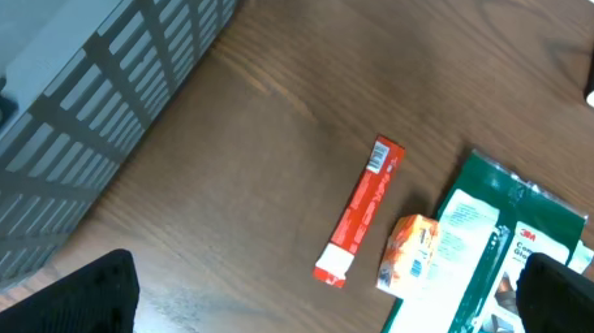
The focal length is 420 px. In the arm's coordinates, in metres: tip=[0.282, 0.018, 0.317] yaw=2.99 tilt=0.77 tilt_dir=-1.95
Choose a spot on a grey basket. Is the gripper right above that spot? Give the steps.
Grey basket: pixel (39, 98)
Going straight down, the gripper lands at: (256, 255)
Gap right in the picture ≈ -0.111 m
Gap up in the picture ≈ 0.069 m
Picture right, in the arm's axes = (cos(yaw), sin(yaw)) = (cos(2.99), sin(2.99)) = (-0.989, 0.151)
Picture up, in the arm's axes = (-sin(yaw), cos(yaw)) = (-0.151, -0.989)
Move = gap right × picture right + gap up × picture up = -0.111 × (-0.989, 0.151) + 0.069 × (-0.151, -0.989) = (0.099, -0.085) m
Target = tip + move = (0.282, 0.018) + (0.099, -0.085) = (0.381, -0.067) m
Length of the move = √(0.099² + (-0.085)²) = 0.130 m
Lined up (within 0.02 m)? 0.130 ≥ 0.02, so no
